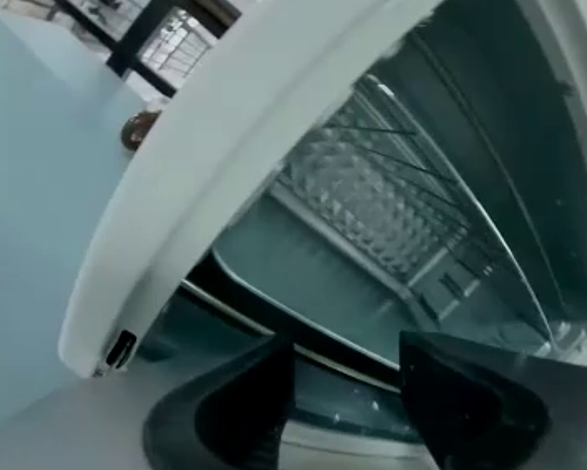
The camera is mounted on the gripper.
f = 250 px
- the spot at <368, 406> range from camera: 7 in
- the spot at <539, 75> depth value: 2 in
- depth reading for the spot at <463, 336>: 11 in
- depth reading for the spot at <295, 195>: 13 in
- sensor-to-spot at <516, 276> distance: 9 in
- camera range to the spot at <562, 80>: 2 in
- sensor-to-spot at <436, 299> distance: 13 in
